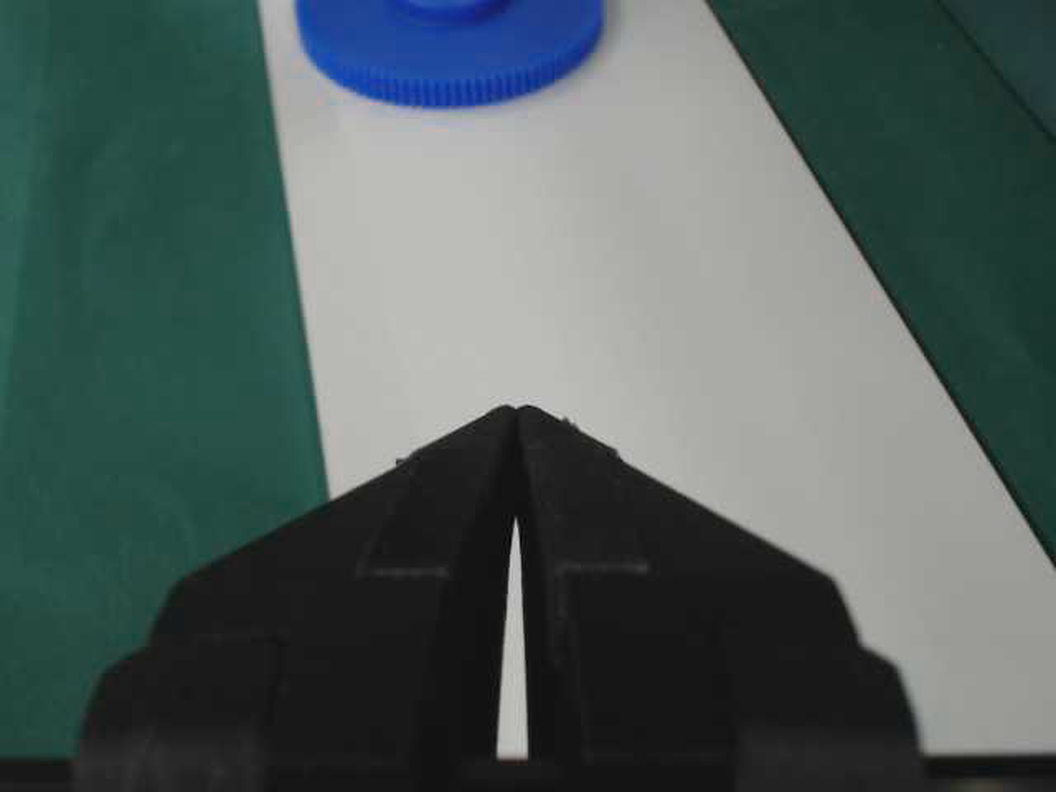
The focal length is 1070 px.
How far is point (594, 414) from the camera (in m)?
0.37
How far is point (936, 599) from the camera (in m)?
0.32
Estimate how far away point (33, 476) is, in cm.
38.7
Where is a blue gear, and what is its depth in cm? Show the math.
Location: (423, 53)
Opposite edges: (309, 53), (589, 53)
Span in the image = 589 - 309 = 280 px
Physical span ≈ 13.2 cm
Depth = focal length × physical span / span in the image = 1070 × 13.2 / 280 = 50.4 cm
